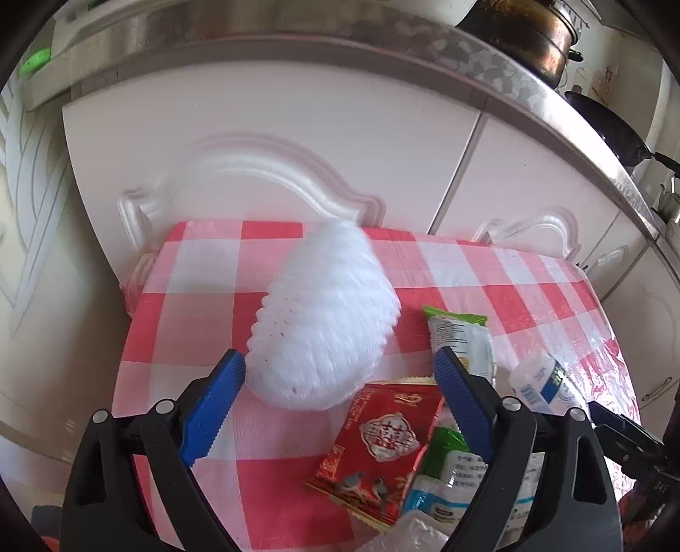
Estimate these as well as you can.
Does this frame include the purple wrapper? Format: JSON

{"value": false}

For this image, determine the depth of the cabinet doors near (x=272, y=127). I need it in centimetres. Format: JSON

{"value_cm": 17.3}

